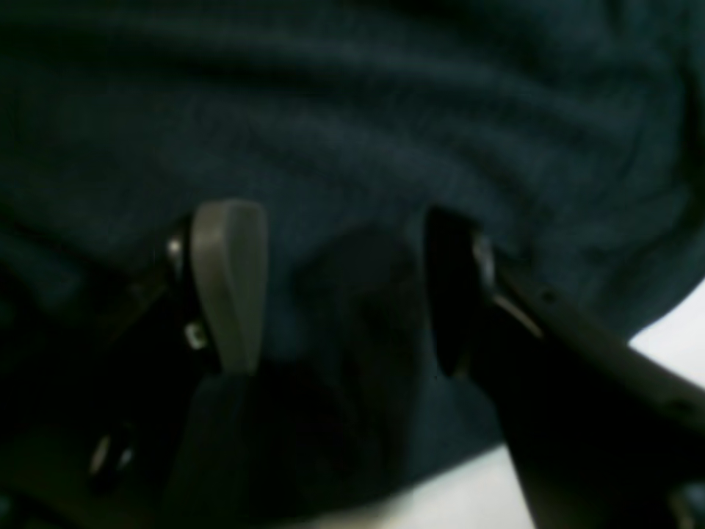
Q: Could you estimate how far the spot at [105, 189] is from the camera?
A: 12.1 cm
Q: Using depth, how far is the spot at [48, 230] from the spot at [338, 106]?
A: 9.5 cm
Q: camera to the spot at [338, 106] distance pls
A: 12.4 cm
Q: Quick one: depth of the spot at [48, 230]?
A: 11.8 cm
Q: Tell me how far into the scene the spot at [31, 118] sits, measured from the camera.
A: 12.2 cm
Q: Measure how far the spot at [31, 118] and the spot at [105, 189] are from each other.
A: 3.3 cm
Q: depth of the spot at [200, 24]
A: 12.7 cm
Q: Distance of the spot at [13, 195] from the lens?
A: 11.9 cm
